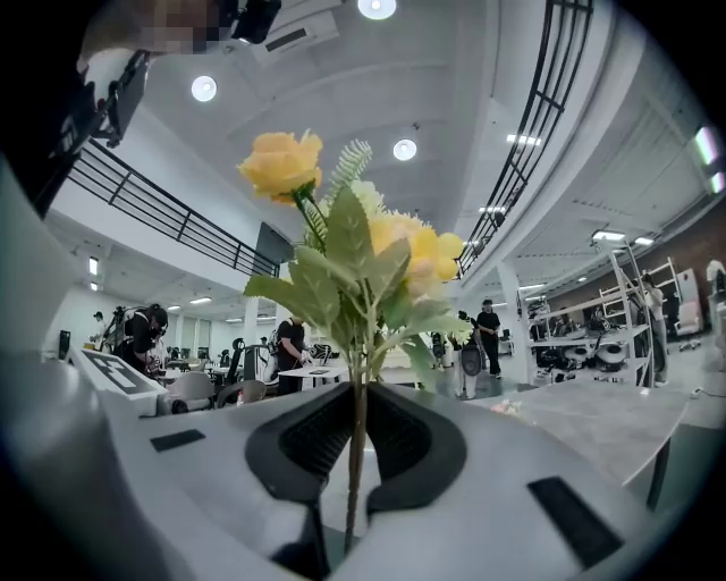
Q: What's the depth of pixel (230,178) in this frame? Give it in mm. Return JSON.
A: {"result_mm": 3298}
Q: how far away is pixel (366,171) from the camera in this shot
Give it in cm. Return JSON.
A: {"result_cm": 465.0}
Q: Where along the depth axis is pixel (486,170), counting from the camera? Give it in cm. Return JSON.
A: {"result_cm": 349.1}
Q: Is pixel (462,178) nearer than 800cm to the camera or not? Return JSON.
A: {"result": true}
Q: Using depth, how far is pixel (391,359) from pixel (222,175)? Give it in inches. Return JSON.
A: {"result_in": 240.0}
